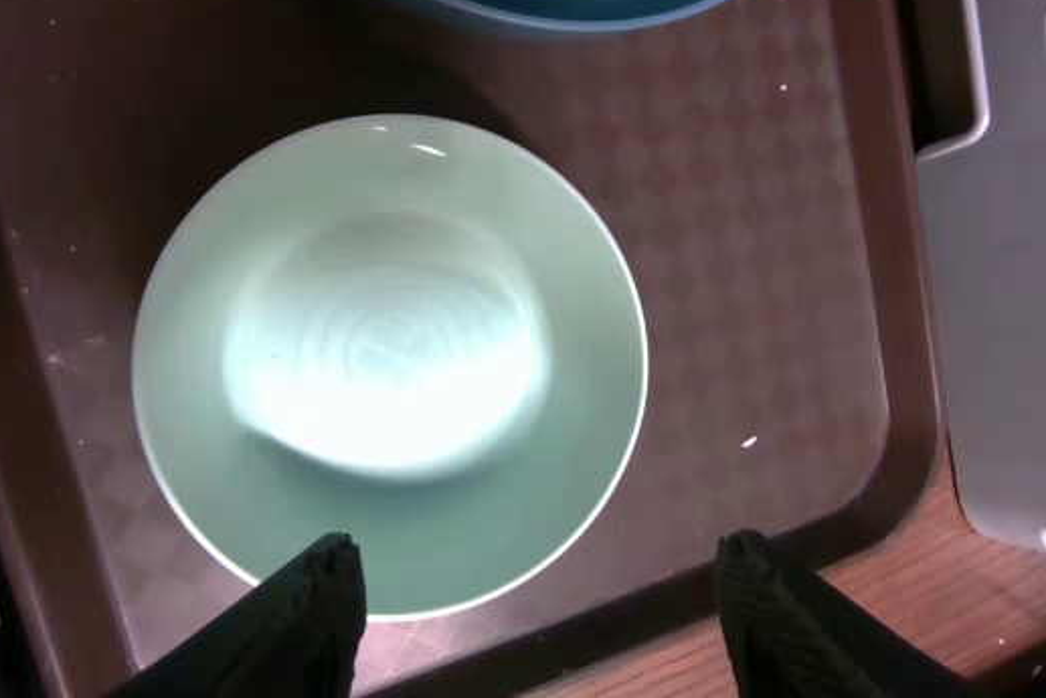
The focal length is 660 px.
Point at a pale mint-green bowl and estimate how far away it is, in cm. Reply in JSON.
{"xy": [389, 365], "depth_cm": 19.5}
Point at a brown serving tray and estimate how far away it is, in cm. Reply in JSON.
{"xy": [771, 233], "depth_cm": 23.8}
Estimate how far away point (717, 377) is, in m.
0.234
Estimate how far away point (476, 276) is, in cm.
20.1
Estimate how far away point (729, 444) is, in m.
0.237
